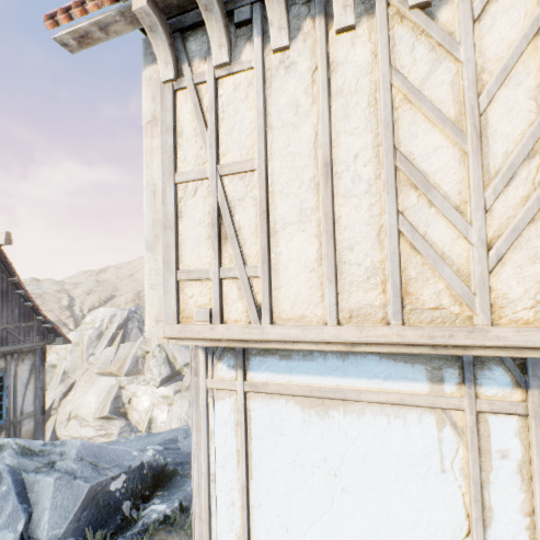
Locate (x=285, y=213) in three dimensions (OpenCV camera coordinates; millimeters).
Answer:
(112, -462, 2903)

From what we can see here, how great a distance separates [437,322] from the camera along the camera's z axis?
2.53 meters

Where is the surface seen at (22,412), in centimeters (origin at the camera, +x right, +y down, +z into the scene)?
(-704, 405, 926)

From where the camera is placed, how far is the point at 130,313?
37.8 metres

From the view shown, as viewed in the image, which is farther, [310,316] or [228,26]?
[228,26]

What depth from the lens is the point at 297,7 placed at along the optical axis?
2.97 meters

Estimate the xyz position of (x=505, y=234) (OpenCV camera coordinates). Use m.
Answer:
(1.50, -0.22, 2.42)

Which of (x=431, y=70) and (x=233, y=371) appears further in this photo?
(x=233, y=371)

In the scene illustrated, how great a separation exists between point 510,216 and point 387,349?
1.19m

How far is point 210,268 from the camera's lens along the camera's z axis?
10.0ft

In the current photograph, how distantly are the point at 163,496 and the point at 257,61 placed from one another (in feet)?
25.9

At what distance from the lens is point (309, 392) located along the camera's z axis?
331 cm

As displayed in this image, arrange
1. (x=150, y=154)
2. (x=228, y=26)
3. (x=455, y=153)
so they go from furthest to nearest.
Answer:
(x=150, y=154) → (x=228, y=26) → (x=455, y=153)

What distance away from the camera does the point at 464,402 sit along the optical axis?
2.95 m

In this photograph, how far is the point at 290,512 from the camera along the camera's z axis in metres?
3.33

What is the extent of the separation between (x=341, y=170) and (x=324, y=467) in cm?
264

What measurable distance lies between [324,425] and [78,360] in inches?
1500

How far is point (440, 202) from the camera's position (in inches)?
100

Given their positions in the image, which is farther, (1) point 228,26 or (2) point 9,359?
(2) point 9,359

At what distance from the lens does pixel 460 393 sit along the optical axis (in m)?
2.99

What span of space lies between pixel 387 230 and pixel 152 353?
33837 mm

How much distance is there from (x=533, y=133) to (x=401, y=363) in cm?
190

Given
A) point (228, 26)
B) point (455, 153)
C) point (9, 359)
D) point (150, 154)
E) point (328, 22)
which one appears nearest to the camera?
point (455, 153)
